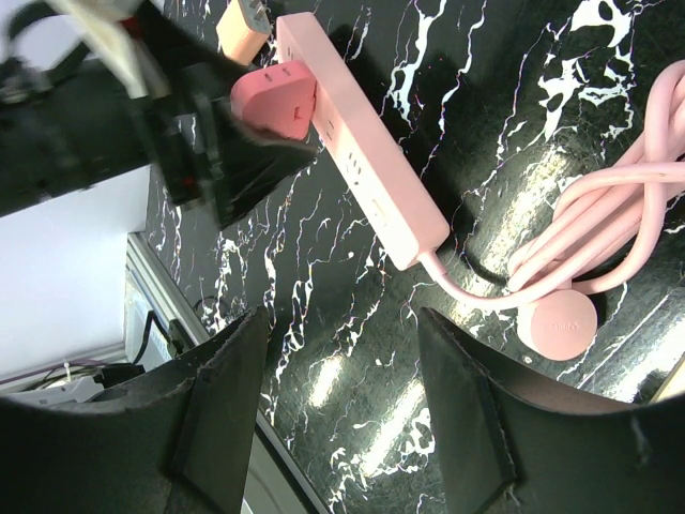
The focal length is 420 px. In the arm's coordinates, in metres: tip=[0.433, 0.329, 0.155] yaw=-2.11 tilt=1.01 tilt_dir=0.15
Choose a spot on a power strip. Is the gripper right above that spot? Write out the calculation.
Power strip: at (410, 225)
Where the gripper would land: (507, 269)
Gap right in the picture: about -0.049 m
Gap up in the picture: about 0.025 m
Picture right, in the arm's axes = (cos(yaw), sin(yaw)) = (cos(-2.11), sin(-2.11)) = (-0.513, -0.858)
Picture up, in the arm's axes = (-sin(yaw), cos(yaw)) = (0.858, -0.513)
Move = gap right * picture right + gap up * picture up = -0.049 * (-0.513, -0.858) + 0.025 * (0.858, -0.513) = (0.047, 0.029) m
Target = tip + move = (0.433, 0.329) + (0.047, 0.029) = (0.480, 0.358) m
Distance to move = sqrt(0.047^2 + 0.029^2) = 0.055 m
Lined up (within 0.02 m)? 0.055 >= 0.02, so no
